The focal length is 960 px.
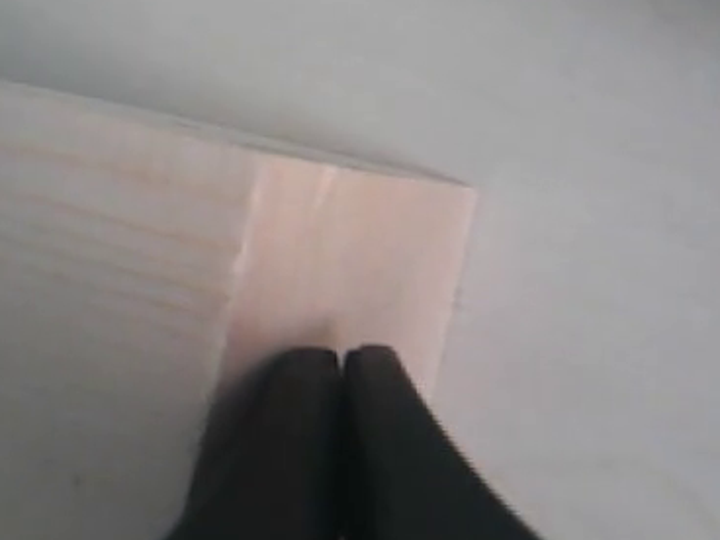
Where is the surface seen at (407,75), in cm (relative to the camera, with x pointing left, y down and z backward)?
(-0.9, -3.8, -18.5)

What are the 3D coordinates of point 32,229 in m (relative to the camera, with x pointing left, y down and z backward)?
(0.040, -0.005, -0.117)

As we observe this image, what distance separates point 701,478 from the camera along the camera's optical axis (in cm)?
16.6

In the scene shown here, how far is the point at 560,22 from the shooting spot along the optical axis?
172 mm

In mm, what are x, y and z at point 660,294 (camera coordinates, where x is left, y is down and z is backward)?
(-51, 4, -167)

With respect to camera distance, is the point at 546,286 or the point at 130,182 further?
the point at 546,286

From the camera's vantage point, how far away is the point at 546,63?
0.174 meters

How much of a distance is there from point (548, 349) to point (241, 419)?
78mm

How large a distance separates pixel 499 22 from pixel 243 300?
0.093m

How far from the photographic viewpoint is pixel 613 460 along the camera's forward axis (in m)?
0.172

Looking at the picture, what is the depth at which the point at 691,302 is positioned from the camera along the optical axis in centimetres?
16.5

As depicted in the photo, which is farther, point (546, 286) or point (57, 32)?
point (57, 32)

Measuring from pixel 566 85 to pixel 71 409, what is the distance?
0.104 metres

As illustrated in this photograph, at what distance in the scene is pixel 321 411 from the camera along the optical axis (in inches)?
3.96

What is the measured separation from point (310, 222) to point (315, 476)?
0.038 metres

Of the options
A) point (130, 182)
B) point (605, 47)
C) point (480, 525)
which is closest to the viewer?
point (480, 525)

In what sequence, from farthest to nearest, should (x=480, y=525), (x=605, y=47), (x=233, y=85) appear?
(x=233, y=85) > (x=605, y=47) > (x=480, y=525)

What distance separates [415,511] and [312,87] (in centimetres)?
12.5

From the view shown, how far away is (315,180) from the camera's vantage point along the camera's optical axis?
11.9 cm

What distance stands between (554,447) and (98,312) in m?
0.094

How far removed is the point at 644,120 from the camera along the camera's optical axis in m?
0.167

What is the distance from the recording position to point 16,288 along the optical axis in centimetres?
11.8

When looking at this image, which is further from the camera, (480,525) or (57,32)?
(57,32)
